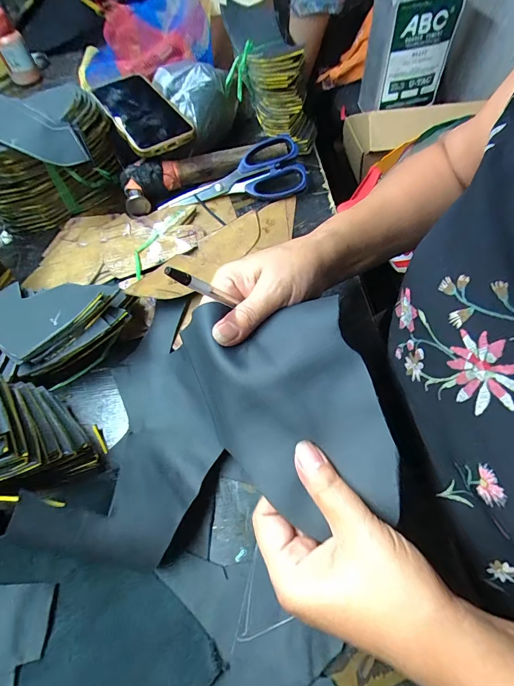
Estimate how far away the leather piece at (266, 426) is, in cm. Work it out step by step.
Opposite edges: (225, 307), (318, 541)
Physical span parallel to the image plane ≈ 16.9 cm
Span in the image = √((318 - 225)² + (541 - 307)²) = 252 px
Focal length ≈ 350 px
Distance = focal length · physical span / span in the image = 350 · 16.9 / 252 = 23.5 cm
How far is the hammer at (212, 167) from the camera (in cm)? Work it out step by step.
Opposite edges: (122, 187), (287, 154)
Physical span parallel to the image plane ≈ 22.1 cm
Span in the image = √((287 - 122)² + (187 - 154)²) = 168 px
Distance = focal length · physical span / span in the image = 350 · 22.1 / 168 = 46.0 cm
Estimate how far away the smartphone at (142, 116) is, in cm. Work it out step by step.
Opposite edges: (117, 79), (173, 151)
Physical span parallel to the image plane ≈ 12.2 cm
Span in the image = √((173 - 117)² + (151 - 79)²) = 91 px
Distance = focal length · physical span / span in the image = 350 · 12.2 / 91 = 46.9 cm
